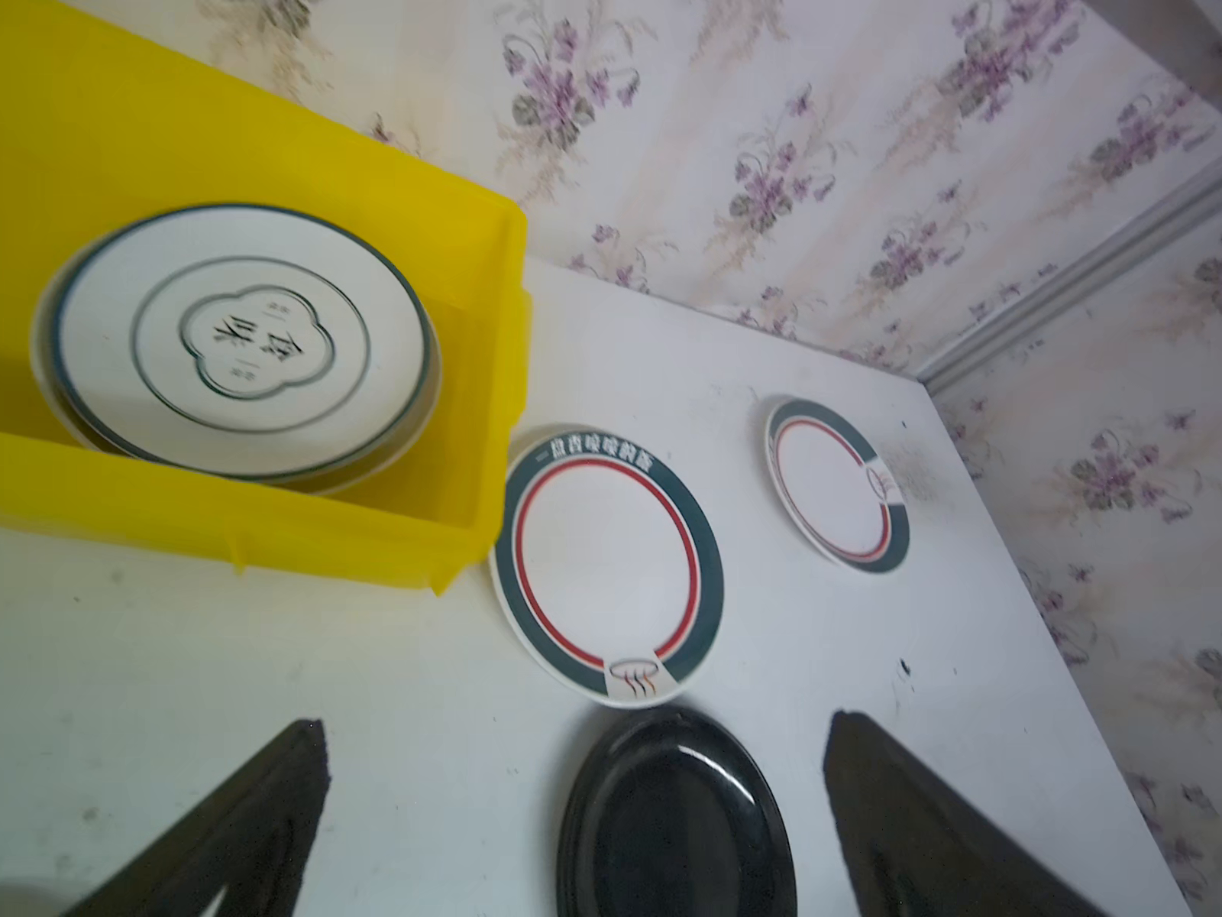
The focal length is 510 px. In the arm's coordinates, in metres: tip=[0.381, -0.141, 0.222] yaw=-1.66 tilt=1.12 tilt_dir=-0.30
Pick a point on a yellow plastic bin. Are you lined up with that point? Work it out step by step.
Yellow plastic bin: at (37, 128)
Where the gripper would land, going straight down: (403, 808)
Gap right in the image ≈ -0.274 m
Gap up in the image ≈ 0.309 m
Image right, in the arm's axes = (cos(yaw), sin(yaw)) = (cos(-1.66), sin(-1.66)) = (-0.089, -0.996)
Image up, in the arm's axes = (-sin(yaw), cos(yaw)) = (0.996, -0.089)
Move = gap right × image right + gap up × image up = -0.274 × (-0.089, -0.996) + 0.309 × (0.996, -0.089) = (0.332, 0.245) m
New position = tip + move = (0.381, -0.141) + (0.332, 0.245) = (0.713, 0.104) m
Distance to move = √(0.332² + 0.245²) = 0.413 m
Lined up (within 0.02 m)? 0.413 ≥ 0.02, so no
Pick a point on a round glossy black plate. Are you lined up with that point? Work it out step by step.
Round glossy black plate: at (674, 842)
Where the gripper would land, going straight down: (403, 808)
Gap right in the image ≈ 0.153 m
Gap up in the image ≈ -0.012 m
Image right, in the arm's axes = (cos(yaw), sin(yaw)) = (cos(-1.66), sin(-1.66)) = (-0.089, -0.996)
Image up, in the arm's axes = (-sin(yaw), cos(yaw)) = (0.996, -0.089)
Move = gap right × image right + gap up × image up = 0.153 × (-0.089, -0.996) + (-0.012) × (0.996, -0.089) = (-0.026, -0.151) m
New position = tip + move = (0.381, -0.141) + (-0.026, -0.151) = (0.355, -0.292) m
Distance to move = √((-0.026)² + (-0.151)²) = 0.153 m
Lined up (within 0.02 m)? 0.153 ≥ 0.02, so no
